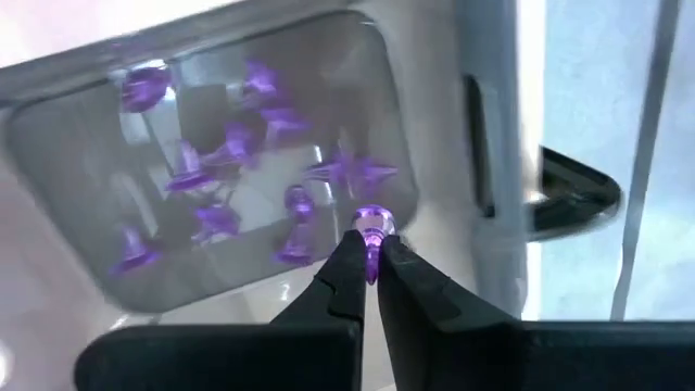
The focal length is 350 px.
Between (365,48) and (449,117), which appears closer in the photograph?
(365,48)

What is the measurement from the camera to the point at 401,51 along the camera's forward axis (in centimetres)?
16.6

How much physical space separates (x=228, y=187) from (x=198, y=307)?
2.99 inches

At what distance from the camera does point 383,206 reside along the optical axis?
0.625ft

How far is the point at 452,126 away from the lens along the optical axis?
185mm

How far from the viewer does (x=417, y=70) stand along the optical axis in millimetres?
170

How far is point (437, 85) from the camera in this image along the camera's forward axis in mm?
175

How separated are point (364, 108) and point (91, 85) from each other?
0.119 metres

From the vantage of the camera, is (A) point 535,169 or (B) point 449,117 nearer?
(B) point 449,117

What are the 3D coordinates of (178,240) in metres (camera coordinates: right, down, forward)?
(-0.085, 0.024, 0.179)

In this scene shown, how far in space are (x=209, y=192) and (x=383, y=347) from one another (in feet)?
0.493

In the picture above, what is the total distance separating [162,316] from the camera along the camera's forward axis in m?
0.195

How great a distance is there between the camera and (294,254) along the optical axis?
191 mm

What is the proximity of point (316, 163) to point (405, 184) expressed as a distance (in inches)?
1.95

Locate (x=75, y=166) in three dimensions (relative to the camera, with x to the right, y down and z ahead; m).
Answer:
(-0.122, -0.012, 0.159)

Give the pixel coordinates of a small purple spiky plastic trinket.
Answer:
[370, 222]

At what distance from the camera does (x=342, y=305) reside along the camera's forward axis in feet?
0.209

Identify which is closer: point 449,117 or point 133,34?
point 133,34
